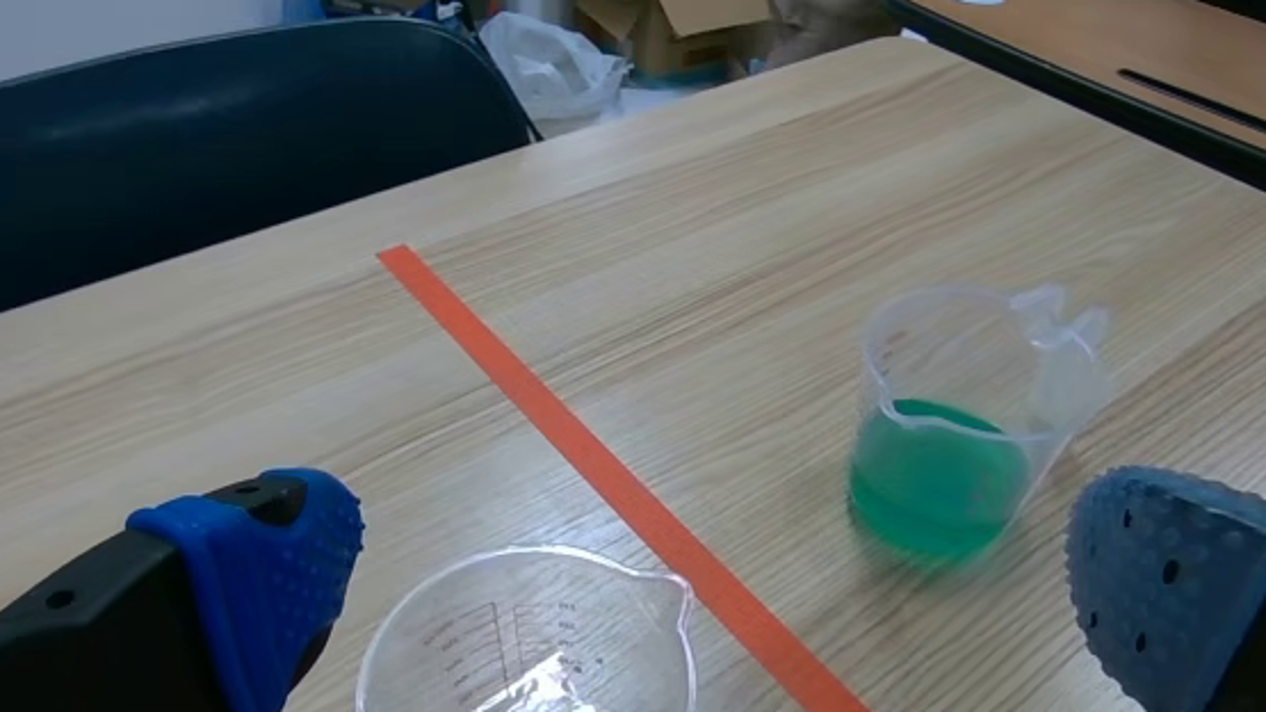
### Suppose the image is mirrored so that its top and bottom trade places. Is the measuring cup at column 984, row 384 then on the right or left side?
right

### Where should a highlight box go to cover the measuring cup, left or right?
right

